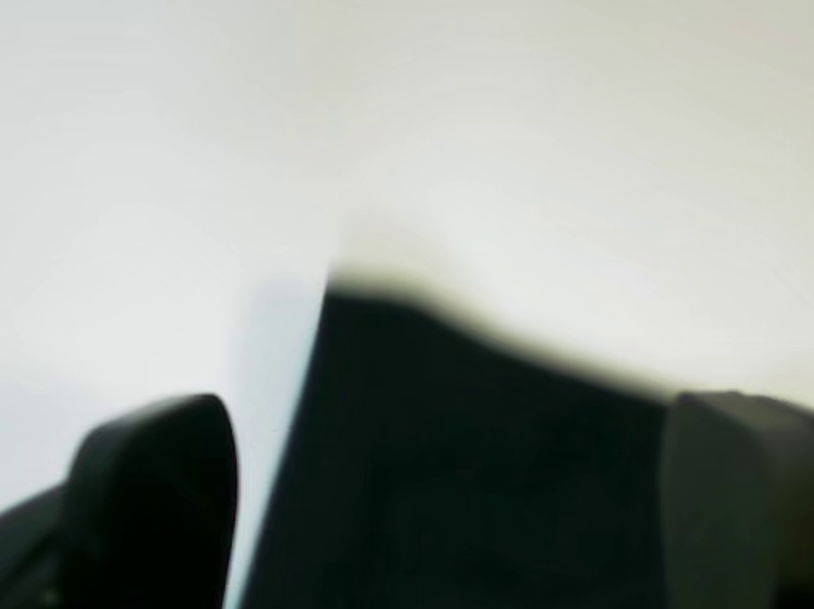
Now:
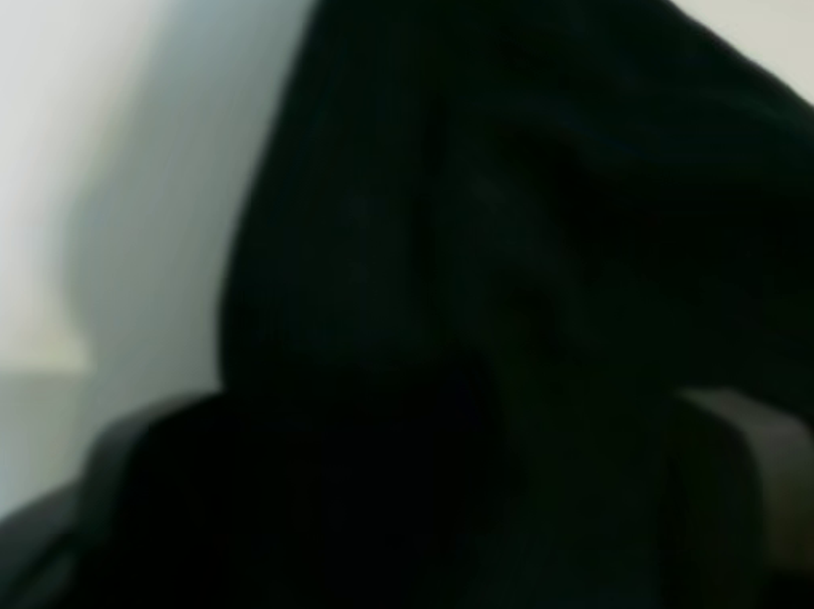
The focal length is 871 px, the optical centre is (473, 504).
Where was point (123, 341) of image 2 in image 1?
out of view
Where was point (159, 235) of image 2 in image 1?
out of view
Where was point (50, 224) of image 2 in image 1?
out of view
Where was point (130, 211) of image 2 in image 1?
out of view
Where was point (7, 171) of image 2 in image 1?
out of view
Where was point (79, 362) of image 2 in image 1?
out of view
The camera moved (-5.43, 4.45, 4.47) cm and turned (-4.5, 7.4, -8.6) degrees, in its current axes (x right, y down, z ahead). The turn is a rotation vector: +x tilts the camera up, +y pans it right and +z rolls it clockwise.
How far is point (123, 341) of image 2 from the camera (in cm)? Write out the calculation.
Match in image 1: out of view, so can't triangulate
Estimated depth ≈ 12.2 cm
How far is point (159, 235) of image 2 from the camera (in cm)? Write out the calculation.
Match in image 1: out of view, so can't triangulate
Estimated depth ≈ 12.6 cm
